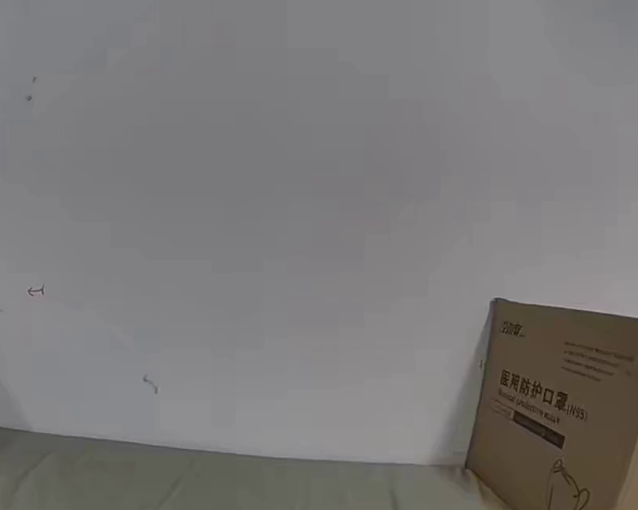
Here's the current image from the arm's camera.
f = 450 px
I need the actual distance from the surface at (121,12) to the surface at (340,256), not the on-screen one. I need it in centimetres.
91.7 cm.

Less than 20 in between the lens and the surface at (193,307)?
No.

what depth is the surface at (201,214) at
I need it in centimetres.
111.1 cm.

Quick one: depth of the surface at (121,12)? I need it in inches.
43.3 in.

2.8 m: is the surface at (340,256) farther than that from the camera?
No.

